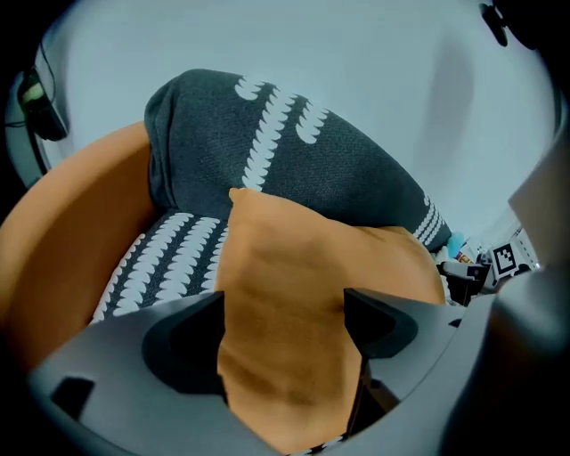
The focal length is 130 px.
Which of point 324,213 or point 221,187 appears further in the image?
point 324,213

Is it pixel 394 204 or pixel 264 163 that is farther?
pixel 394 204

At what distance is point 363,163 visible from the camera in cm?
25.8

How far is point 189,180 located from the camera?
23.2 cm

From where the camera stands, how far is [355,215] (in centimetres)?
31.9

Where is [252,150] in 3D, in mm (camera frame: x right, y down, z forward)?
(-62, -140, 223)

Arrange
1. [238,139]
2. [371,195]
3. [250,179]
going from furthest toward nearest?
[371,195]
[250,179]
[238,139]

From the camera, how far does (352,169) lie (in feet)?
0.857

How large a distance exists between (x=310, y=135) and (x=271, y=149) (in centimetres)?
7.8

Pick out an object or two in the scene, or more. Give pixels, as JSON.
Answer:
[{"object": "pillow", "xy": [286, 268]}]

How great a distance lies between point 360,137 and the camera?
9.36 inches

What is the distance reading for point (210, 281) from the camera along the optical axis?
0.654 ft

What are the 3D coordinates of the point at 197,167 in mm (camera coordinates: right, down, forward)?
(-173, -115, 221)

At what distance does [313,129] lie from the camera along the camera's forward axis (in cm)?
21.6

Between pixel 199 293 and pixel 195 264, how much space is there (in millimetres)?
55

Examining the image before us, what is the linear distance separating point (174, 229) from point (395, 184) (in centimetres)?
54.5

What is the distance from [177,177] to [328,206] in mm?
333

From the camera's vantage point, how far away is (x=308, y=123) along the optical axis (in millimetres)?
209
